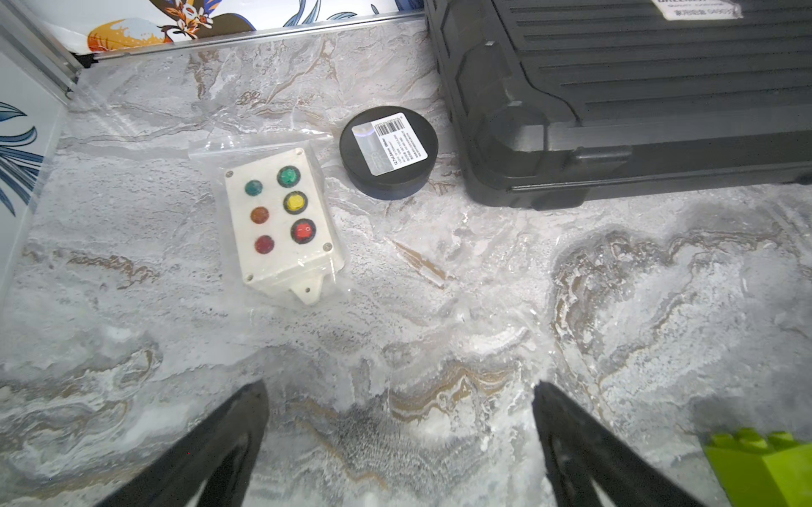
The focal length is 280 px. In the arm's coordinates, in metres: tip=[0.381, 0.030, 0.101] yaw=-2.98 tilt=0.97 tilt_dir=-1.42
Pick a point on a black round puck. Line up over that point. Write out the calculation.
Black round puck: pixel (388, 150)
Spot straight below the gripper: (397, 402)
Offset right in the image ≈ -0.009 m
Offset up in the image ≈ 0.172 m
Image right, in the arm's axes = (cos(yaw), sin(yaw)) = (cos(-2.98), sin(-2.98)) = (-0.987, -0.161)
Image up, in the arm's axes = (-sin(yaw), cos(yaw)) = (0.161, -0.987)
Move = offset right × image right + offset up × image up = -0.009 × (-0.987, -0.161) + 0.172 × (0.161, -0.987) = (0.037, -0.168) m
Goal = tip + move = (0.381, 0.030) + (0.037, -0.168) = (0.418, -0.138) m
Distance to move = √(0.037² + (-0.168)²) = 0.172 m
Lined up before the move (within 0.02 m)? 0.172 ≥ 0.02, so no
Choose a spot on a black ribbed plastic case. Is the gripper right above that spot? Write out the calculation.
Black ribbed plastic case: pixel (636, 88)
Spot straight below the gripper: (397, 402)
Offset right in the image ≈ 0.158 m
Offset up in the image ≈ 0.171 m
Image right, in the arm's axes = (cos(yaw), sin(yaw)) = (cos(-2.98), sin(-2.98)) = (-0.987, -0.161)
Image up, in the arm's axes = (-sin(yaw), cos(yaw)) = (0.161, -0.987)
Move = offset right × image right + offset up × image up = 0.158 × (-0.987, -0.161) + 0.171 × (0.161, -0.987) = (-0.128, -0.194) m
Goal = tip + move = (0.381, 0.030) + (-0.128, -0.194) = (0.253, -0.164) m
Distance to move = √((-0.128)² + (-0.194)²) = 0.232 m
Lined up (within 0.02 m)? 0.232 ≥ 0.02, so no
